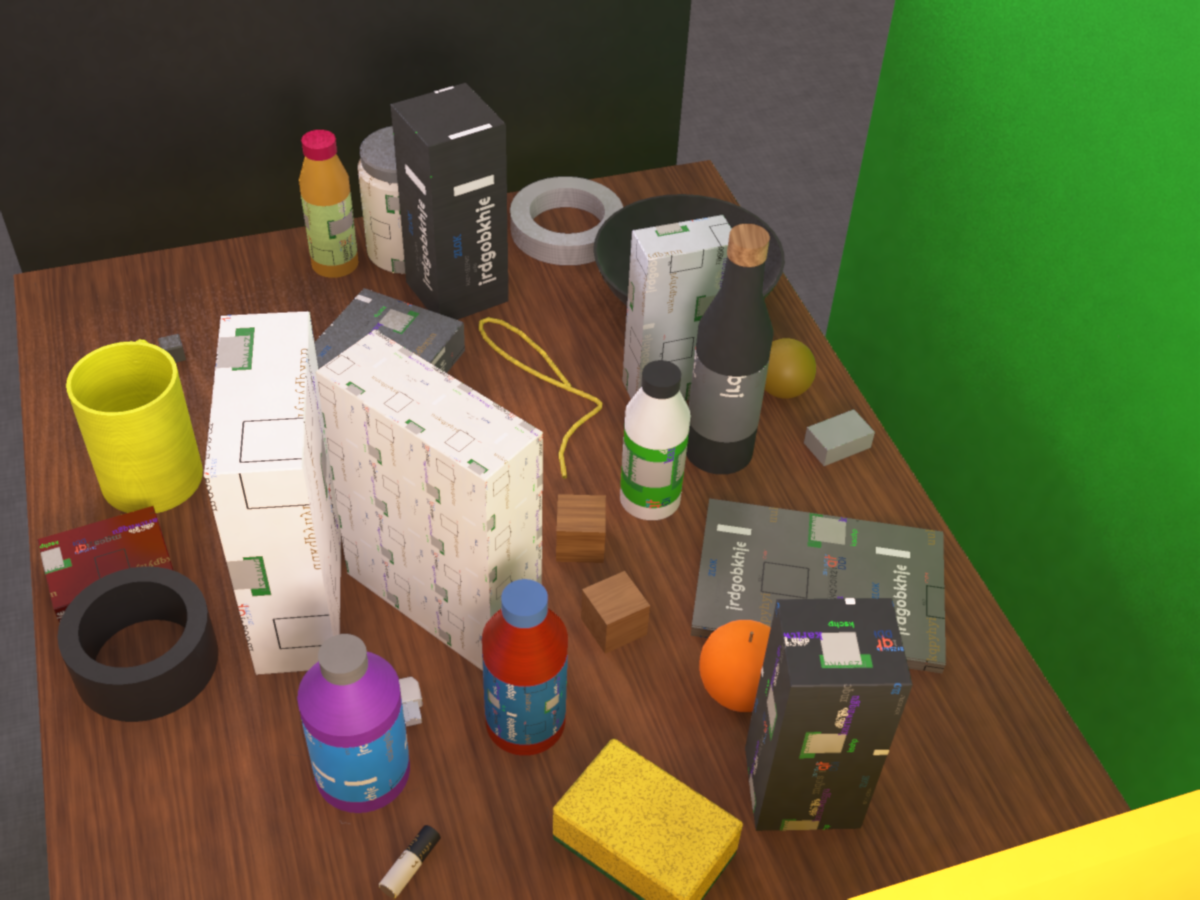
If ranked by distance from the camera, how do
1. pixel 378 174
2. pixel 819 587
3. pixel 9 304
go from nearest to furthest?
pixel 819 587 < pixel 378 174 < pixel 9 304

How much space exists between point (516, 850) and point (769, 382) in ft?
1.573

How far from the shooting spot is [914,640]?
1037 millimetres

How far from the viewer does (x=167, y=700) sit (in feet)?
3.193

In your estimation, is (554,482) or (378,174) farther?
(378,174)

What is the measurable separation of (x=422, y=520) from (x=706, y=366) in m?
0.277

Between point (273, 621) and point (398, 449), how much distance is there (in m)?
0.167

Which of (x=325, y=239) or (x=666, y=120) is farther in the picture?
(x=666, y=120)

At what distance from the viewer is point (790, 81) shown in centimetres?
331.9

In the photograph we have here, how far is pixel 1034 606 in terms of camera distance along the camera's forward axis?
4.616ft

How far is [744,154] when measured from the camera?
310.1 centimetres

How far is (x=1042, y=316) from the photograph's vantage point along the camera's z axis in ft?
4.218

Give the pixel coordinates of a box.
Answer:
(100,553)

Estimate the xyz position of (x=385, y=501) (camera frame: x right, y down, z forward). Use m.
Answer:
(-0.151, 0.036, 0.961)

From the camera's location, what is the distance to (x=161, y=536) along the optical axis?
106.3 cm

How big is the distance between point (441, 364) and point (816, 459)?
0.341 m

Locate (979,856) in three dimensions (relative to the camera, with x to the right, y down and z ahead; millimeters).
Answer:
(259, 277, 931)

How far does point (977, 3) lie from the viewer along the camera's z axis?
1.282 metres
